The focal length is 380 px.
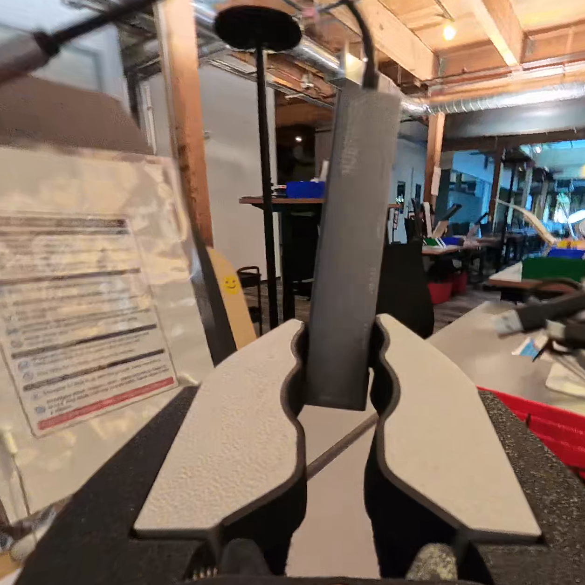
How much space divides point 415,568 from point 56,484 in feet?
1.147

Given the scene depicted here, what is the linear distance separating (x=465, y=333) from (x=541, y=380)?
0.431m

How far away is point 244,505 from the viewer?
6.3cm

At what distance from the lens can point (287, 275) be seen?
9.357 feet

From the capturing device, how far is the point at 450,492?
0.199 ft

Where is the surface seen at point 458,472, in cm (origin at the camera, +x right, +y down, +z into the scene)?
(3.2, 3.5, 6.4)

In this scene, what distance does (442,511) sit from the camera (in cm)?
5.7

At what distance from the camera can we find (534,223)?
1.971m

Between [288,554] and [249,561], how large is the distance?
432 millimetres

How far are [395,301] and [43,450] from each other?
147.3cm

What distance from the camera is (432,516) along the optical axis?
0.057 m

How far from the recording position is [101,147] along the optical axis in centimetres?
44.9

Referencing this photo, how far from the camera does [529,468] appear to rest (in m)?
0.064

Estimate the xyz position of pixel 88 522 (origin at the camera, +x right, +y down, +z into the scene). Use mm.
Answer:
(-34, 39, 63)

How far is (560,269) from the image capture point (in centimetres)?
172.1

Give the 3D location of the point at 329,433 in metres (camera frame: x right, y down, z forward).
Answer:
(0.072, 0.263, 0.655)
